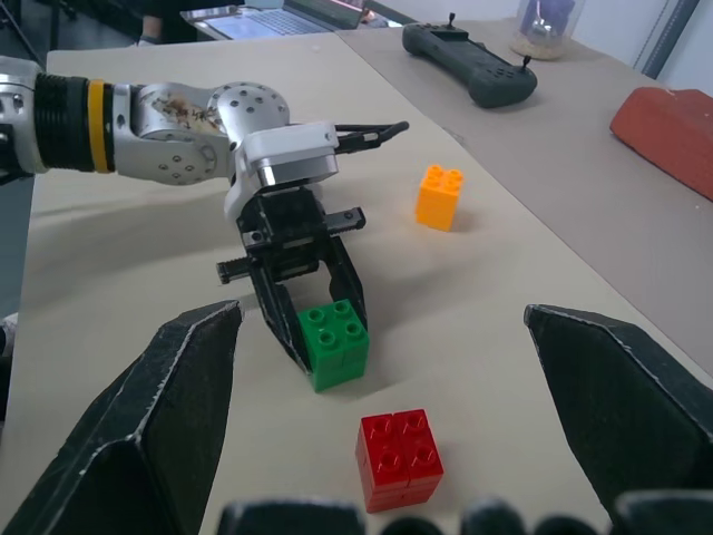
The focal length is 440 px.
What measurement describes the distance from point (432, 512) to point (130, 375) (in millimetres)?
190

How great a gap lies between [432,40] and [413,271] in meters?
0.428

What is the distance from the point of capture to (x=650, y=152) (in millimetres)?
469

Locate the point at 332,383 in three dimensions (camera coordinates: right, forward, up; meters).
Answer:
(-0.012, 0.250, -0.065)

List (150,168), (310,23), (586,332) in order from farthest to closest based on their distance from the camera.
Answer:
(310,23), (150,168), (586,332)

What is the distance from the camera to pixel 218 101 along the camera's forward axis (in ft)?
0.963

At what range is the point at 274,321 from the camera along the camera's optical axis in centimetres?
24.6

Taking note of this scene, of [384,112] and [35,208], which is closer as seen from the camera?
[35,208]

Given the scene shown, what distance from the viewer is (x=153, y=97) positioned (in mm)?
280

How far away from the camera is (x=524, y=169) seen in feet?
1.436

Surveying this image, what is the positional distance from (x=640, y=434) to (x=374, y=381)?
19.7 centimetres

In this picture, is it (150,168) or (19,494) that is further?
(150,168)

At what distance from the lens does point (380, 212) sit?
1.217 feet

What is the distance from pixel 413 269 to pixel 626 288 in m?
0.160

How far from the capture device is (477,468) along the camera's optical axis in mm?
225

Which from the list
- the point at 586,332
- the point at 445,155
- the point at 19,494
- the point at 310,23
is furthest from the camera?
the point at 310,23

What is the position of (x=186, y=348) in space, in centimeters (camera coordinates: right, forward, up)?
(-2.7, 7.1, -1.3)

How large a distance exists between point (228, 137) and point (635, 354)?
0.270 m

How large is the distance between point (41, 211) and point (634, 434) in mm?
402

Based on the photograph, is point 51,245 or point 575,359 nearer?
point 575,359

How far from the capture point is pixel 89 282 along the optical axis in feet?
0.970

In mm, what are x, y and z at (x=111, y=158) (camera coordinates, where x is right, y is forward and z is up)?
(-154, 278, 70)

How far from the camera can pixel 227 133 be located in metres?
0.288
